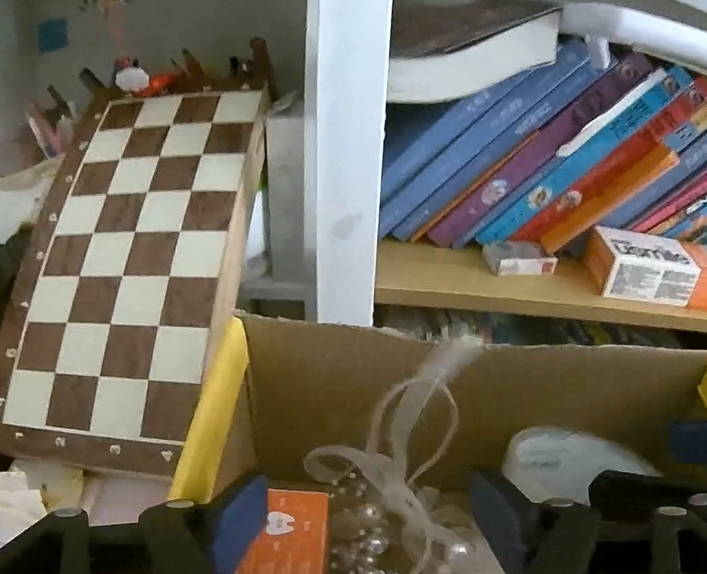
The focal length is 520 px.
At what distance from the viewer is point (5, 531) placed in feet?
0.704

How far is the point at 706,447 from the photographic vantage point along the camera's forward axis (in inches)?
6.58

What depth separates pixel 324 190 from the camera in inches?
12.50

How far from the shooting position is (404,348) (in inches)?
8.65

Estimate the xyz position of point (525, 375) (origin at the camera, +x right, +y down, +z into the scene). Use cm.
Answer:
(7.8, 3.9, 22.2)

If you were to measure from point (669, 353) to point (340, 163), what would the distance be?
0.694ft

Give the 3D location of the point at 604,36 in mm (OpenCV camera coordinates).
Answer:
(149, -158, 263)

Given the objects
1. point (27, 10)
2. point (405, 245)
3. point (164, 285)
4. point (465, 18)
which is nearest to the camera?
point (164, 285)

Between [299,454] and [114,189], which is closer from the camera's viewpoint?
[299,454]

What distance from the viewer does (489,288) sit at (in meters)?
0.390

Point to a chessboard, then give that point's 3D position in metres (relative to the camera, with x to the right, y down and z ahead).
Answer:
(129, 263), at (-0.135, -0.017, 0.292)

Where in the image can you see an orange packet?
(284,557)

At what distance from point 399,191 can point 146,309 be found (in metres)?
0.223

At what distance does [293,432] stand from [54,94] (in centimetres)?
48.9

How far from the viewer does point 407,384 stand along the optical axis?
8.99 inches

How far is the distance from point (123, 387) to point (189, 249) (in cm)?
9.0

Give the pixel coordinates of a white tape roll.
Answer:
(567, 458)

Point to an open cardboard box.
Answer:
(342, 375)

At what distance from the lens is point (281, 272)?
0.452 m

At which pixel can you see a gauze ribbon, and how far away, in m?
(391, 487), 0.228 m

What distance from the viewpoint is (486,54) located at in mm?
307

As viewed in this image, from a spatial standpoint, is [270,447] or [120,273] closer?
[270,447]
